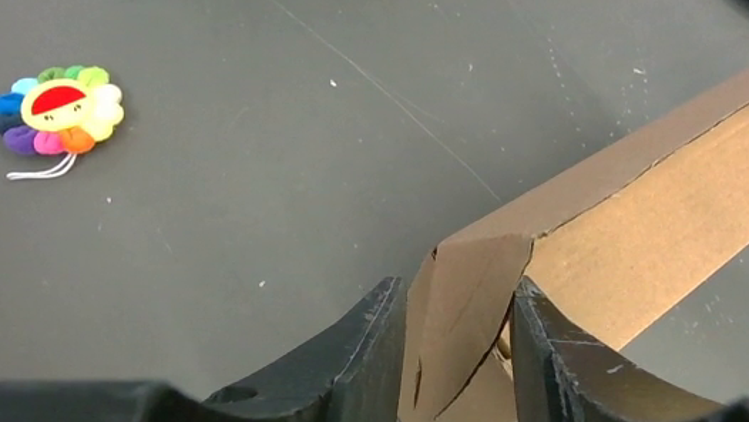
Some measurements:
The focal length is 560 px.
1. Would the box near (664, 206) remain out ahead of the end effector after it moves 2.9cm forward?
Yep
2. What is the lateral distance, with direction, from the gripper tips to the flower toy near (56, 113)?
24.1cm to the left
3. Does the TCP fall short of the flower toy near (56, 113) after 31cm along its heading?
Nope
4. Sideways adjustment for the box near (664, 206)?
7.9cm to the right
